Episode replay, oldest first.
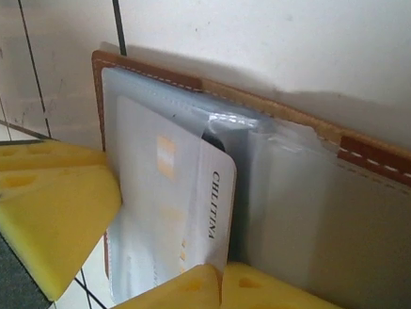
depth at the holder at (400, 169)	0.063 m
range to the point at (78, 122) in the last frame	0.173 m
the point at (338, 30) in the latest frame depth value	0.066 m
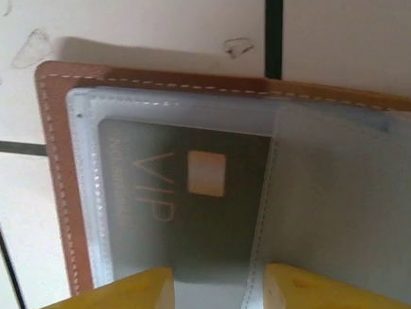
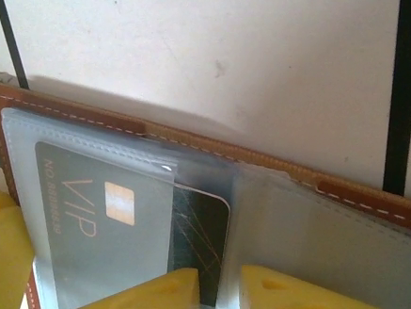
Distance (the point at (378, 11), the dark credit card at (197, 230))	0.058 m
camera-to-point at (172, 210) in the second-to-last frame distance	0.093 m
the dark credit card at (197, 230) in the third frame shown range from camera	0.088 m
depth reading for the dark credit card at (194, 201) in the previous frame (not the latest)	0.090 m
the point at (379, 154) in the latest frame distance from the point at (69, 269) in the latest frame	0.096 m
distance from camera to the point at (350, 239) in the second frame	0.079 m
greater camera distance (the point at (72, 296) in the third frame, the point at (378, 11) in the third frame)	the point at (72, 296) in the third frame
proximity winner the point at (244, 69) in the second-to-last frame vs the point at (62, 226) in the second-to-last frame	the point at (244, 69) in the second-to-last frame
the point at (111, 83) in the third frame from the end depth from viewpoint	0.125 m
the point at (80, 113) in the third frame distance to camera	0.100 m
